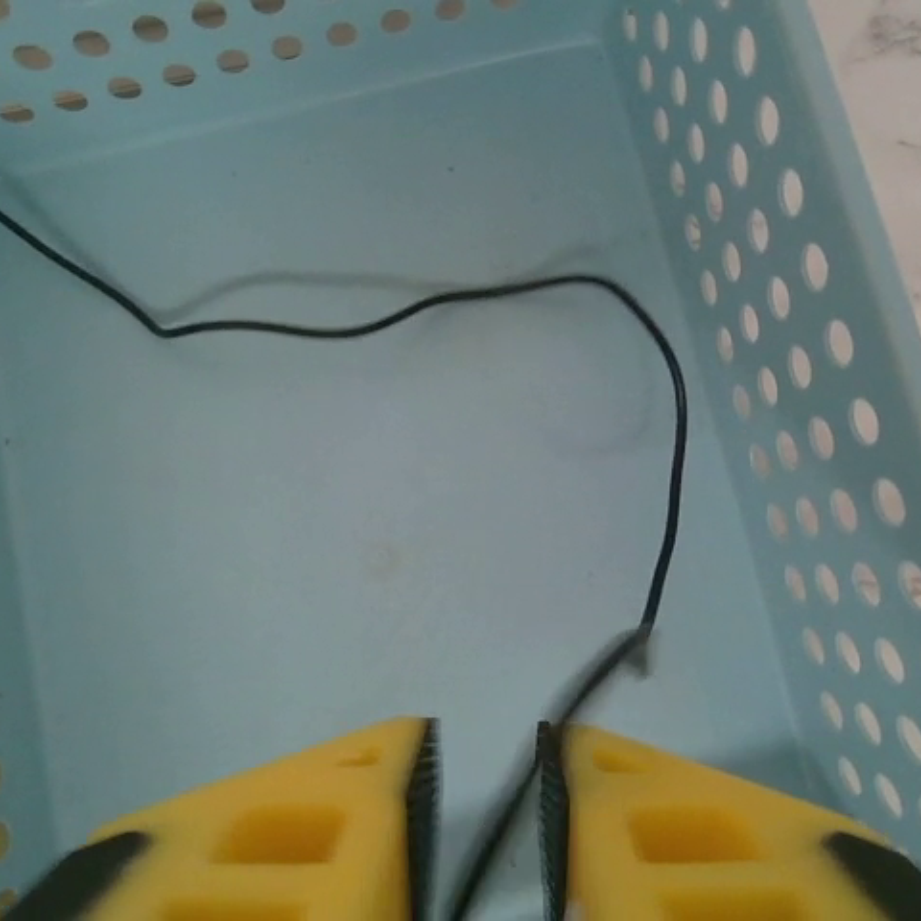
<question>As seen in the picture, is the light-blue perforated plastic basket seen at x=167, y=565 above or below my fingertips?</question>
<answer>above</answer>
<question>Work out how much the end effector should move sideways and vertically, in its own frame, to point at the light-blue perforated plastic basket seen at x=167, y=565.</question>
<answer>left: 8.7 cm / down: 4.0 cm</answer>
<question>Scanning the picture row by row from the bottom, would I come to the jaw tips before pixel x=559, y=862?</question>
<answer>no</answer>
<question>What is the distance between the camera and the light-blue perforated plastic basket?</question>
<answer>roughly 20.3 cm</answer>
